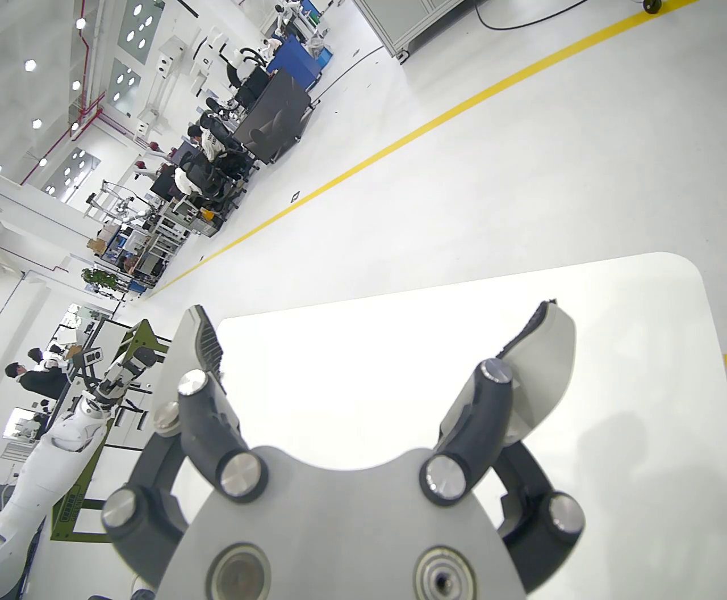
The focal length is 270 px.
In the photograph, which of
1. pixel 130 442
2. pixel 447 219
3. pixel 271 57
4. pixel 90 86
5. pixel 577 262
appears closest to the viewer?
pixel 577 262

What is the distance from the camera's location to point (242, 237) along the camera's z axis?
2717mm

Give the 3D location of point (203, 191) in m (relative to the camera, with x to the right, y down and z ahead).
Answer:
(-1.729, -1.052, 2.840)

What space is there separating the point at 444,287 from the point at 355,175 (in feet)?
5.994

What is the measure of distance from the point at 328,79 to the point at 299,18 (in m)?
1.478

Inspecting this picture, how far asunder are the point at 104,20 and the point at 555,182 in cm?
746.2

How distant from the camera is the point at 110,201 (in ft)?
12.571

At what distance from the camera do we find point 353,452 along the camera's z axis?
36.2cm

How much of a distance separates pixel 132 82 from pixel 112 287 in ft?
13.155

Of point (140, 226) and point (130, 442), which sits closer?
point (130, 442)

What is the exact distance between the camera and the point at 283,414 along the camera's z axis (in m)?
0.491

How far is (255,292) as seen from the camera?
2037 millimetres

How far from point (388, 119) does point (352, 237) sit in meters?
1.075

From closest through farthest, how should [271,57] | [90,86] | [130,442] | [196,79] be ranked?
[130,442] < [196,79] < [271,57] < [90,86]

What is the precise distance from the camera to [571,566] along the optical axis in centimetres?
18.3

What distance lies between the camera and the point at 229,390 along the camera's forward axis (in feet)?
2.135

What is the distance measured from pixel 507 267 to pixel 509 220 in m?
0.213

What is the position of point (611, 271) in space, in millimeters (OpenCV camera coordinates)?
(242, -17, 253)

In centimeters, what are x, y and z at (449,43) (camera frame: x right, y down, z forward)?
(69.2, -199.1, 207.9)

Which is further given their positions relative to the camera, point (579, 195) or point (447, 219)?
point (447, 219)

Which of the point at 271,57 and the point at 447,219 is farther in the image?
the point at 271,57

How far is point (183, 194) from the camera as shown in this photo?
2899 mm

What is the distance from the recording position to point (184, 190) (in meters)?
2.739
